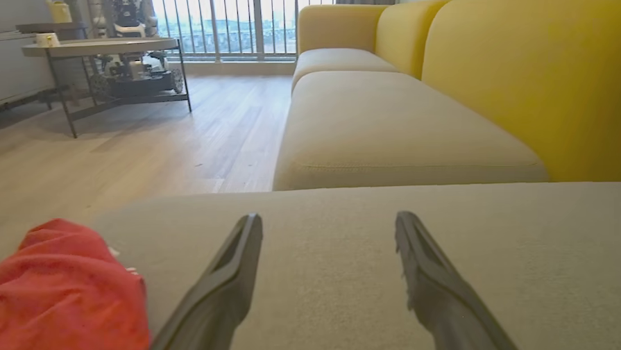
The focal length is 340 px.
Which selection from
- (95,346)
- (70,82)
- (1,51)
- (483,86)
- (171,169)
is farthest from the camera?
(70,82)

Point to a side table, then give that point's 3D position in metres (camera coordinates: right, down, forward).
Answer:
[104,50], at (-0.979, -0.593, 1.604)

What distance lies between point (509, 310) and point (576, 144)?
1.642 feet

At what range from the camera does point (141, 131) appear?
1.727m

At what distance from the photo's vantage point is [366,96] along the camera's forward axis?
1.005 m

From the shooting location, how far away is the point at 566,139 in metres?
0.618

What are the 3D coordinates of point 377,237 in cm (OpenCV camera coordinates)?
(7.0, 6.6, 35.7)

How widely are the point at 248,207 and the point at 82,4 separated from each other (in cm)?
286.4

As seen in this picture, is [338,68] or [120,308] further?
[338,68]

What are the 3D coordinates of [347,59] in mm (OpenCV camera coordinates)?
(182, -583, 1683)

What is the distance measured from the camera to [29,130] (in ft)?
5.863

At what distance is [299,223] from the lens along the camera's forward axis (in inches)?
15.37

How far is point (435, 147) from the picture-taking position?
65.8 cm

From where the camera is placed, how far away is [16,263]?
27.7 cm

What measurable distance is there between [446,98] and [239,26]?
8.507 ft

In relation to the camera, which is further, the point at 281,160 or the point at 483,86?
the point at 483,86

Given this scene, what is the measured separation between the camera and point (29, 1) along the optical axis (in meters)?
2.183

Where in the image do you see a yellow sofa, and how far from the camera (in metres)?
(576, 68), 0.595 metres

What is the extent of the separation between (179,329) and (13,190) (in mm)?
1554
